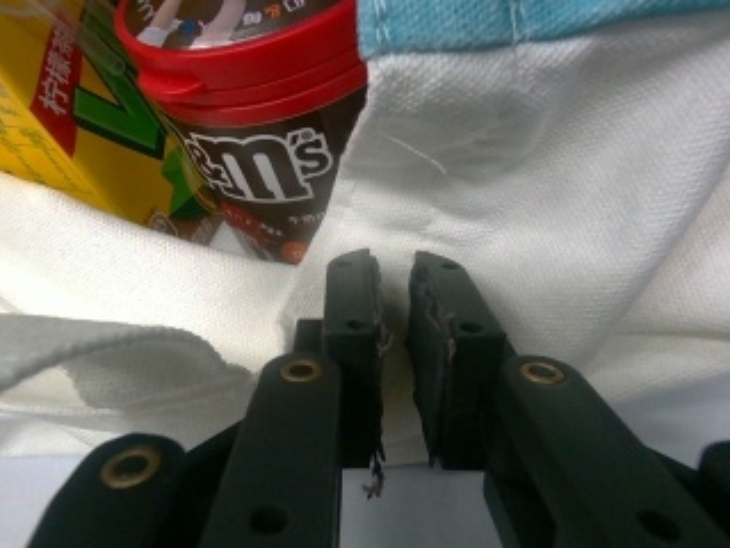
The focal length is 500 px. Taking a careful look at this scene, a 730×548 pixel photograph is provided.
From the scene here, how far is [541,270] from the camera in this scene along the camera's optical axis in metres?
0.101

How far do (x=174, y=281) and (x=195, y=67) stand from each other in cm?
5.1

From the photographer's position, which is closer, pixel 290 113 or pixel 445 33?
pixel 445 33

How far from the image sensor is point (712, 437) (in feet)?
0.372

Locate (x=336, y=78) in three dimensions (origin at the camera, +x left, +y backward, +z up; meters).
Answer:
(0.005, -0.090, 0.035)

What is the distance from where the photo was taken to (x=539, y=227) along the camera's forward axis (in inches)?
4.05

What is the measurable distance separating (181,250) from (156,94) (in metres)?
0.038

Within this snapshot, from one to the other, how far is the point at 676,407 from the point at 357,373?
87 mm

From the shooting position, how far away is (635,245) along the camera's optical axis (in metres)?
0.096

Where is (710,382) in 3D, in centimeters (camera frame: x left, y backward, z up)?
(-8.1, -12.0, -2.5)

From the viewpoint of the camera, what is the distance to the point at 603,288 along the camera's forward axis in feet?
0.329

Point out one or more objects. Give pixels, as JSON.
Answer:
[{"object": "white tote bag", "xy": [498, 149]}]

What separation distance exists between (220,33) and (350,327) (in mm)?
57

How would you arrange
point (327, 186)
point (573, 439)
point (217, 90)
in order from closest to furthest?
point (573, 439), point (217, 90), point (327, 186)

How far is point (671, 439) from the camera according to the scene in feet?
0.375

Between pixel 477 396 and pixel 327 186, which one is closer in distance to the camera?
pixel 477 396

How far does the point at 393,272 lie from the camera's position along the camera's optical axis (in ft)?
0.320

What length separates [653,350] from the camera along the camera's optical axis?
0.114 m
